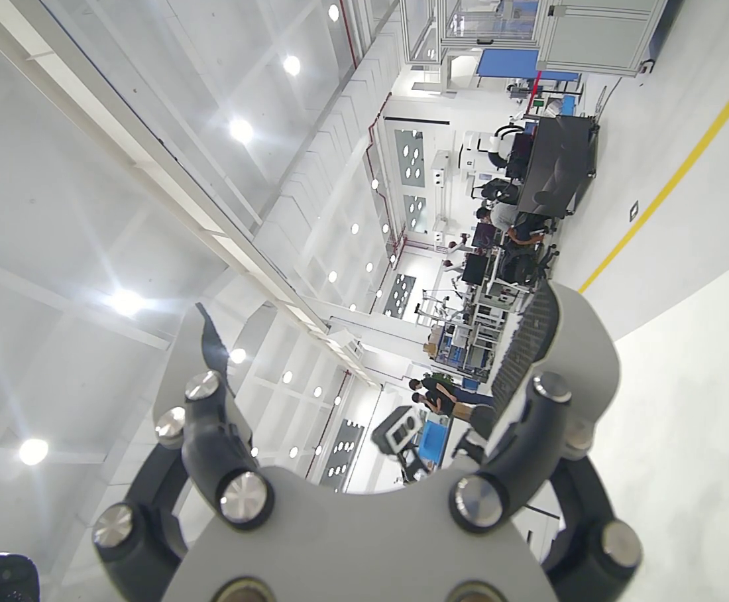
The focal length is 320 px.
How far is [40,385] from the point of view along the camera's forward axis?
3758mm

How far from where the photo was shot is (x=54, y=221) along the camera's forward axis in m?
3.605

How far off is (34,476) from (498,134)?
24.593 ft

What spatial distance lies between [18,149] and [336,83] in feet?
19.138

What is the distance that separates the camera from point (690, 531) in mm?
315

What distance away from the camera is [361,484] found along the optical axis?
27.150ft

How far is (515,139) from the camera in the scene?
12.361 ft

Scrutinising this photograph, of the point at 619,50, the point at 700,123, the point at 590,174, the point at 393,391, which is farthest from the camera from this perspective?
the point at 393,391

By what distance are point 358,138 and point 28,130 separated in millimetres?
5625

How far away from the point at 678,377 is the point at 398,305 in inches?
324.80

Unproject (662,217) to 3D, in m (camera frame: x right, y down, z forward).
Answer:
(1.803, -0.496, 1.847)

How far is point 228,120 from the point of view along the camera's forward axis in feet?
16.487

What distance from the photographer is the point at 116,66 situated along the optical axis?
3.566 metres

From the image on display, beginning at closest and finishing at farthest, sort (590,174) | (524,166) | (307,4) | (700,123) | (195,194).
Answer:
(700,123)
(590,174)
(524,166)
(195,194)
(307,4)

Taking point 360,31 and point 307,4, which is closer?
point 307,4

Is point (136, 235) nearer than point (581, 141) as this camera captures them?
No

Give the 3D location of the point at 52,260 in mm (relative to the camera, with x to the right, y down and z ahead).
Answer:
(-3985, -499, 3702)

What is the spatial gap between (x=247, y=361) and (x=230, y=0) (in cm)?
586.2

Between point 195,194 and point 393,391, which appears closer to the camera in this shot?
point 195,194

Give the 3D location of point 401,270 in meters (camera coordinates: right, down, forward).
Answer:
(1.133, -0.825, 8.879)

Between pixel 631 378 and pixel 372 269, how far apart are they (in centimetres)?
866.8

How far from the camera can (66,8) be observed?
2.907m

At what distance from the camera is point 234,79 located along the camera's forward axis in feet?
16.020
